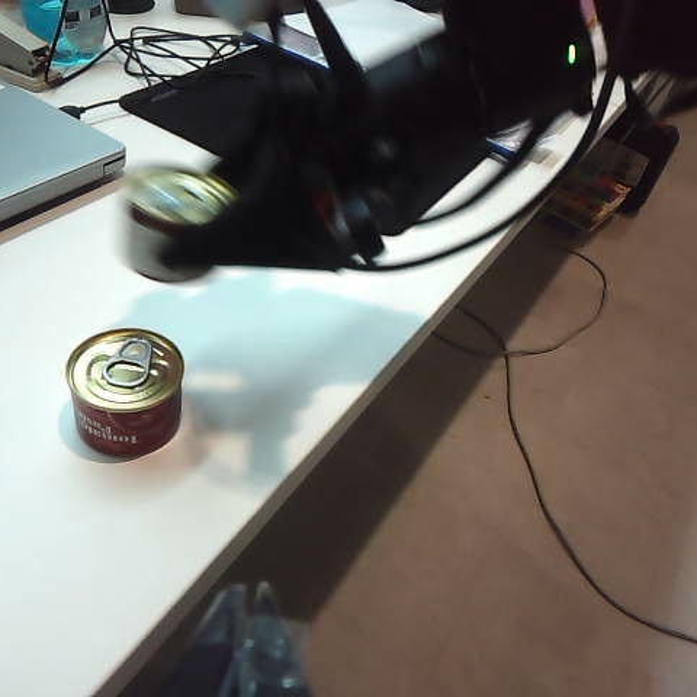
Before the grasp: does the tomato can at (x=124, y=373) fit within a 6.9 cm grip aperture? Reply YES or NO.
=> YES.
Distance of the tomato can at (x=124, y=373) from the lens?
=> Depth: 31.1 cm.
